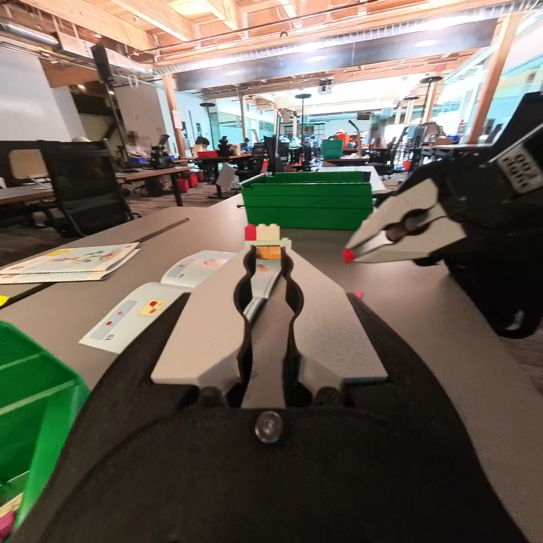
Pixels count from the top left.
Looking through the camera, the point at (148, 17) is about 406 centimeters away.
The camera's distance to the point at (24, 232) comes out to 315 centimeters.
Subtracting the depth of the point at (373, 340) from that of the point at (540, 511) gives 5 centimeters.
